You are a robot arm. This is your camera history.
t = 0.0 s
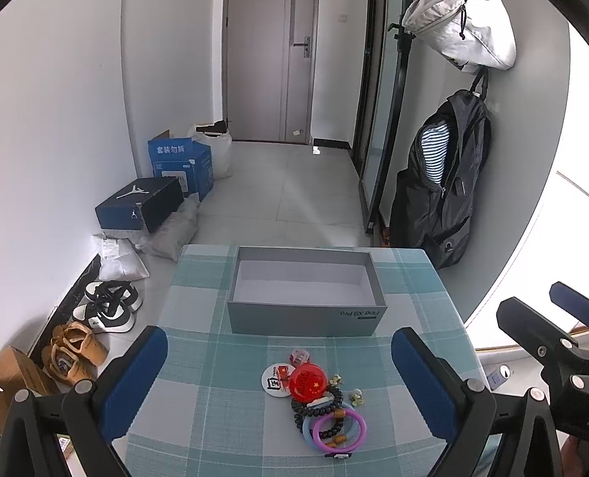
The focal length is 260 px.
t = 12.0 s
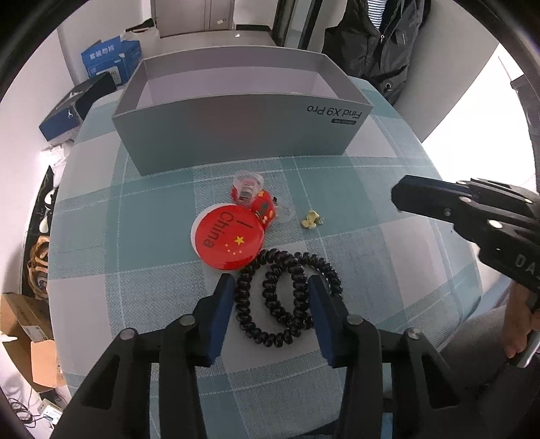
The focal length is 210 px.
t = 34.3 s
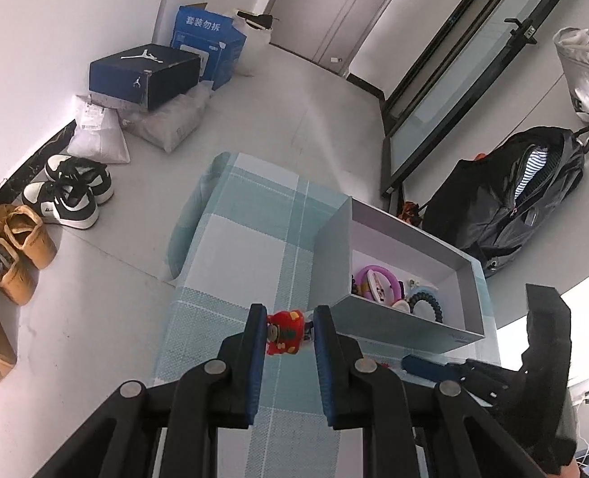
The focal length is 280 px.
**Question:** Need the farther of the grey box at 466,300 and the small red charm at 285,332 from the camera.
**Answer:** grey box

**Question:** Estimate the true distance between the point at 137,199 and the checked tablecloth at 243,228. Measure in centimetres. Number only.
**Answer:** 58.5

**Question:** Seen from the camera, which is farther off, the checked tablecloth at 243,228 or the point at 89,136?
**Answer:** point at 89,136

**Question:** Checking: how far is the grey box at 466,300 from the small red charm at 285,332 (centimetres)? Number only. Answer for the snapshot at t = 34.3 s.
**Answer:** 25.1

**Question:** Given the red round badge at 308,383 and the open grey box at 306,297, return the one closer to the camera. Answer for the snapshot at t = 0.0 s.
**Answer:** red round badge

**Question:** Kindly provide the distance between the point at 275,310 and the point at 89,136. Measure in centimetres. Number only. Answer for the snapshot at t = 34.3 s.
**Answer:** 81.1

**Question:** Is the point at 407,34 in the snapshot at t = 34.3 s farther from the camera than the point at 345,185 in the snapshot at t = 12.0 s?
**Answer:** yes

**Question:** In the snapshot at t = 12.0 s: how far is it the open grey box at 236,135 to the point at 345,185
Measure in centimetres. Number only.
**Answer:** 9.8

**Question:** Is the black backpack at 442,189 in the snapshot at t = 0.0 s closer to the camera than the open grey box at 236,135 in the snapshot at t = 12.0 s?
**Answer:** no

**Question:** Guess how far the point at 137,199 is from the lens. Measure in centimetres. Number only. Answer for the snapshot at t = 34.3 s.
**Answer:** 67.5

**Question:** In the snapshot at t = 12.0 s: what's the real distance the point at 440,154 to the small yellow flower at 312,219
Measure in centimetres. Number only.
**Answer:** 53.3

